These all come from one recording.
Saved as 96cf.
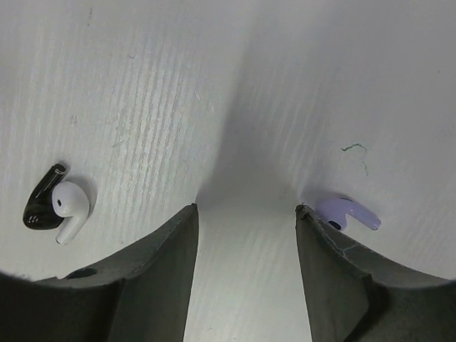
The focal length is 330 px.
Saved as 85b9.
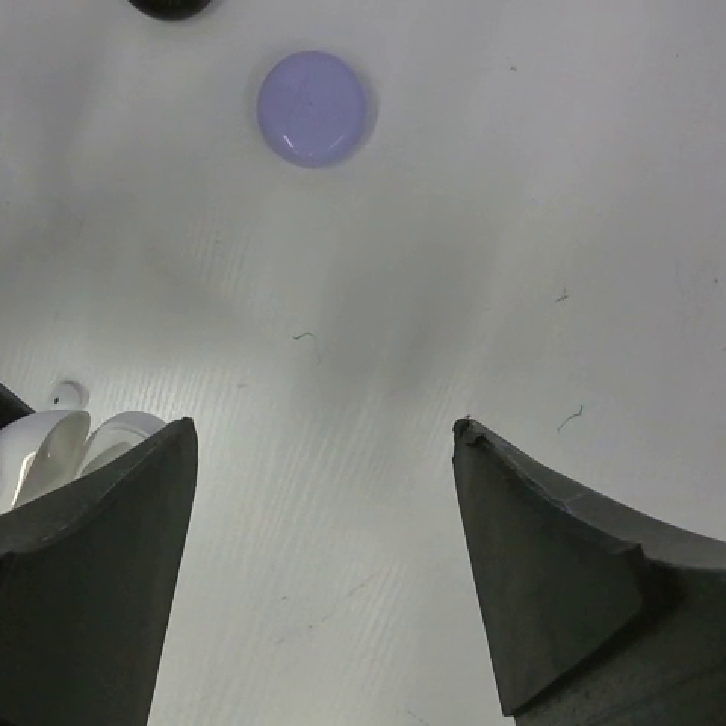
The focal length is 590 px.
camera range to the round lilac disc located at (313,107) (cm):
26
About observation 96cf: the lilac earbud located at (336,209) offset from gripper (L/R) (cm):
right 4
